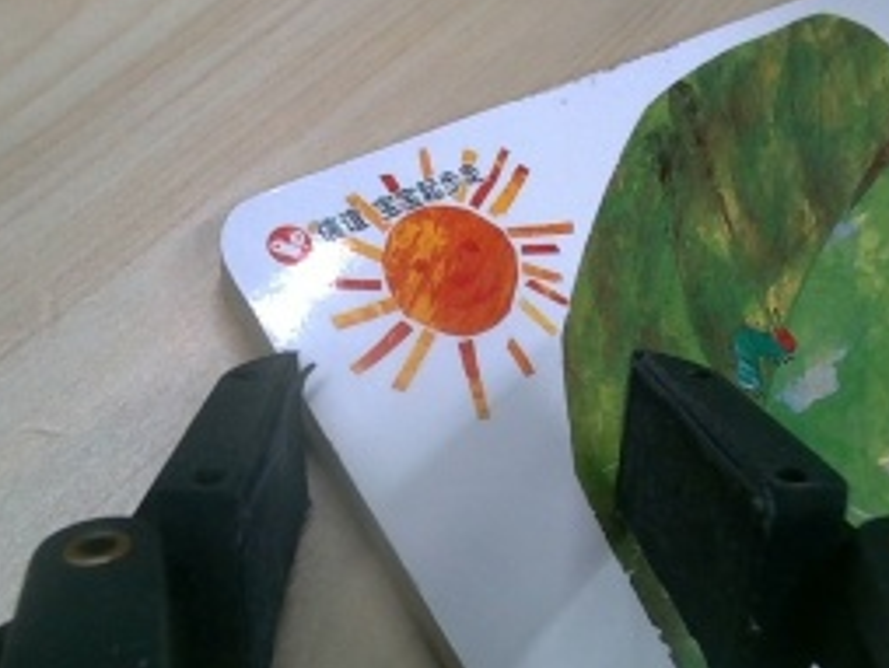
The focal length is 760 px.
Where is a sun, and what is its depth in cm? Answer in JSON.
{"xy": [463, 278], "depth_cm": 10.6}
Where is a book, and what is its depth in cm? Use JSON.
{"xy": [757, 208], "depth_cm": 13.2}
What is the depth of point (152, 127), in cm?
13.1
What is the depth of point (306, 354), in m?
0.097
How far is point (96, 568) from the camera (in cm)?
6.3
